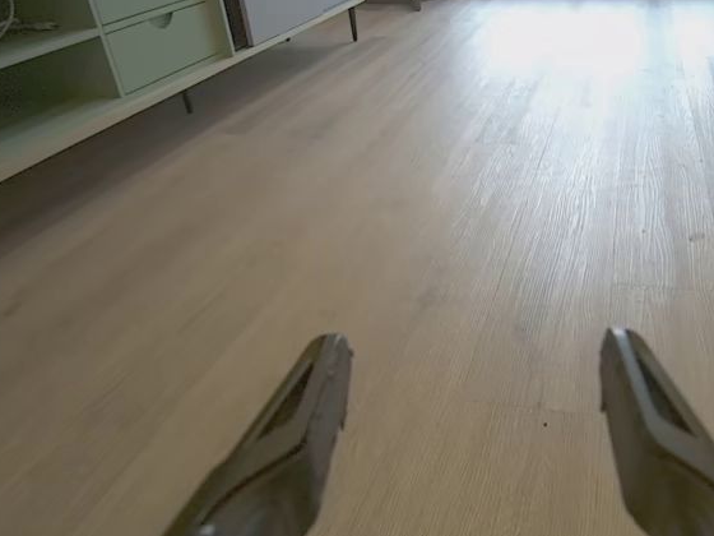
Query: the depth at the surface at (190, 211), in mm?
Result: 1442 mm.
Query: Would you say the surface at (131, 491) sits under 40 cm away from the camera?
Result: No.
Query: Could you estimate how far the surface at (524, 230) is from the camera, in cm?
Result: 116.3 cm.
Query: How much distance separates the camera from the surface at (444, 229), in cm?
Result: 120.9 cm.
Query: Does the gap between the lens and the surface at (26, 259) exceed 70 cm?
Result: Yes.
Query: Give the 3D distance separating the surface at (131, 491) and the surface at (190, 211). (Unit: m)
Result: 0.761 m.
